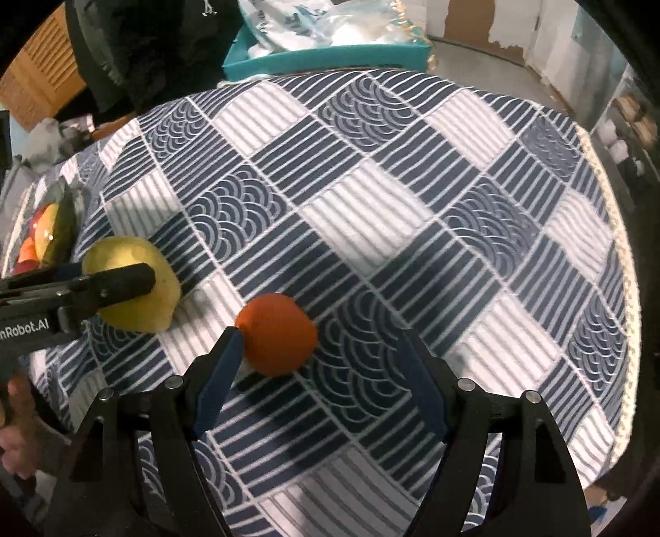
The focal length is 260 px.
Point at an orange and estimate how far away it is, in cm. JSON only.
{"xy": [280, 336], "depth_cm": 12.2}
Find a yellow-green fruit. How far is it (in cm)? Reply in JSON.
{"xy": [147, 314], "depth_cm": 13.1}
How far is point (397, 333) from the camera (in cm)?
15.1
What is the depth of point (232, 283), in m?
0.177
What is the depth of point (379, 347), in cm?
15.0
